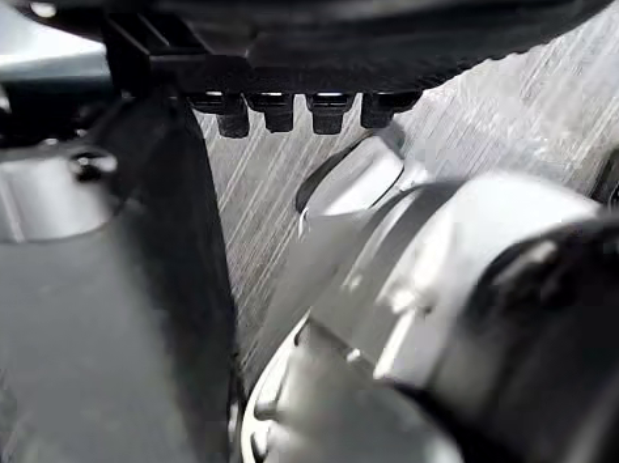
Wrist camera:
- Report the depth value at the spot at (528, 106). Use a full sentence.
- The spot at (528, 106) lies at roughly 60.0 centimeters from the camera.
- Between the spot at (378, 461) and the spot at (569, 428), which is at greater depth? Use a full sentence.
- Measured from the camera, the farther of the spot at (378, 461) and the spot at (569, 428) is the spot at (378, 461).
- Distance to the spot at (554, 114) exceeds distance to the spot at (410, 233) by how much? Use a full sentence.
- In this image, the spot at (554, 114) is behind the spot at (410, 233) by roughly 42.6 centimeters.
- How far does the camera sit from the spot at (17, 427)? Use a full sentence.
- The spot at (17, 427) has a depth from the camera of 77.9 centimeters.
- depth from camera for the spot at (495, 152)
Use a full sentence.
- The z-distance from the camera to the spot at (495, 152) is 61.7 centimeters.
